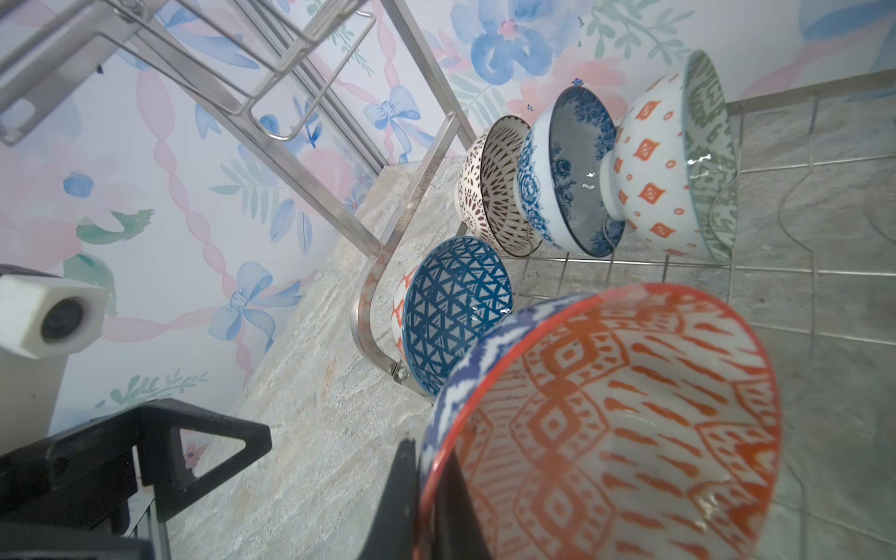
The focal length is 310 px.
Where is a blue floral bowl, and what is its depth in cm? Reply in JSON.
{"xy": [458, 298], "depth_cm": 24.3}
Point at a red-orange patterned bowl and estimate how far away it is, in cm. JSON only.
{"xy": [608, 411], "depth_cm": 12.4}
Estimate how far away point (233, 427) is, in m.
0.195
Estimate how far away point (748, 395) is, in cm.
9.9
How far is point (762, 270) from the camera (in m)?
0.232
